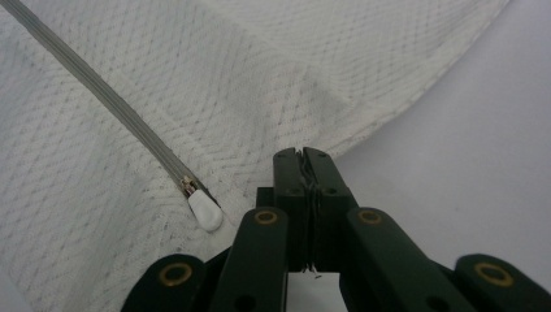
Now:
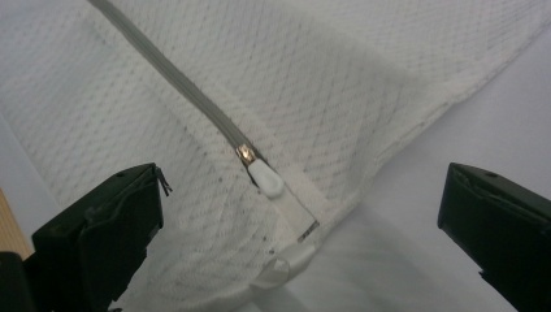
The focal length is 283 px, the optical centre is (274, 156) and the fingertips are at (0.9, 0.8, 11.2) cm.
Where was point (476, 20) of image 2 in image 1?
[424, 21]
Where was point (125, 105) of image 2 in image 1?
[62, 139]
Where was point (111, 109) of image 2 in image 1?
[45, 144]
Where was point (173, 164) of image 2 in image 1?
[116, 204]
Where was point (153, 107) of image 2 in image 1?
[94, 139]
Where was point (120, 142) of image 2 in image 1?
[58, 181]
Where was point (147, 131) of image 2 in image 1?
[88, 168]
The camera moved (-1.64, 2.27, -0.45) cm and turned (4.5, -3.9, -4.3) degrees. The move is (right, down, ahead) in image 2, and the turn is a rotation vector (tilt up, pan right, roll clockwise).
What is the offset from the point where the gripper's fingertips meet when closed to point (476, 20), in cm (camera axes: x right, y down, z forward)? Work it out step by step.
Match in image 1: (424, 21)
Lens distortion: small
Corrected for the turn = (424, 21) rotated by (-4.5, 3.9, 4.3) degrees = (453, 55)
Shift in y = 55 - 20 = 35 px
Pixels from centre = 55 - 156 = -101 px
Depth = (focal length * move down - pixels from centre * move ahead) / shift = (283 * 2.27 - (-101) * (-0.45)) / 35 = (642.41 - 45.45) / 35 = 596.96 / 35 = 17.1 cm
Right of the camera ~ 12.4 cm
Down from the camera ~ -8.3 cm
Offset = (right, down, depth) - fingertips = (12.4, -8.3, 17.1) - (0.9, 0.8, 11.2) = (11.5, -9.1, 5.9) cm
Between the fingers? no
